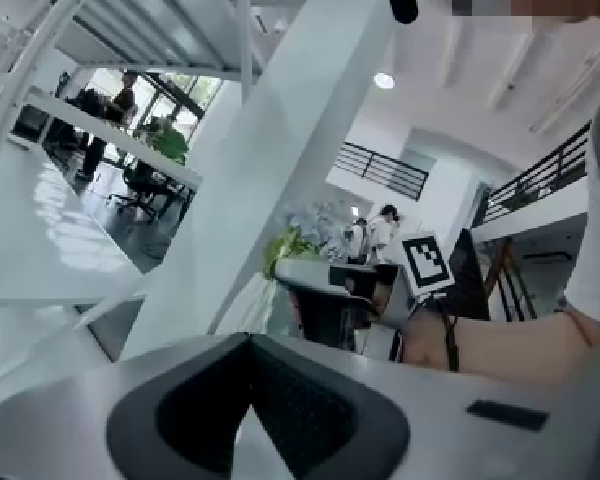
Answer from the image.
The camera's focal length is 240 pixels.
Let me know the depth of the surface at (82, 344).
The surface at (82, 344) sits about 0.747 meters away.
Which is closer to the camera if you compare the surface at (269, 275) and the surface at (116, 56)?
The surface at (269, 275) is closer to the camera.
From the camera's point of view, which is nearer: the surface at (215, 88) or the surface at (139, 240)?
The surface at (139, 240) is in front.
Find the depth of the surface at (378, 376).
About 0.080 meters.
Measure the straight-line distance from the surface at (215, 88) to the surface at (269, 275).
Roughly 6.010 meters.
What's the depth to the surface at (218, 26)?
Approximately 0.529 meters.
